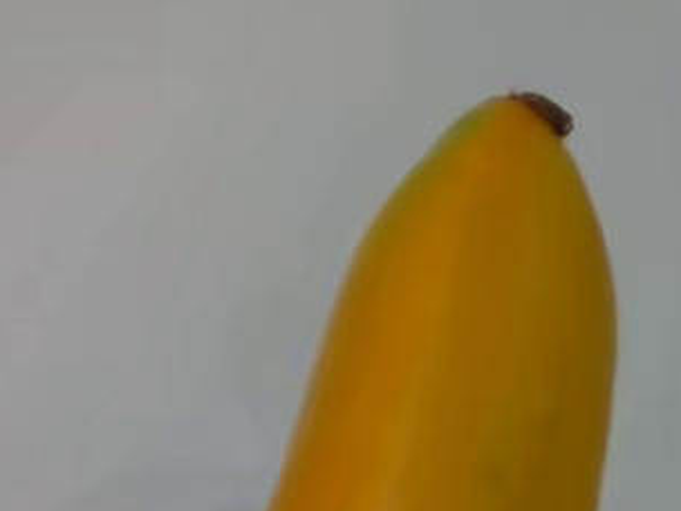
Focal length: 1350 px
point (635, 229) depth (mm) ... 392
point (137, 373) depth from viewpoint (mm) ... 391
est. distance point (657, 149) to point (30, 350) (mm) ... 198
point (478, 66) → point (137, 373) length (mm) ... 161
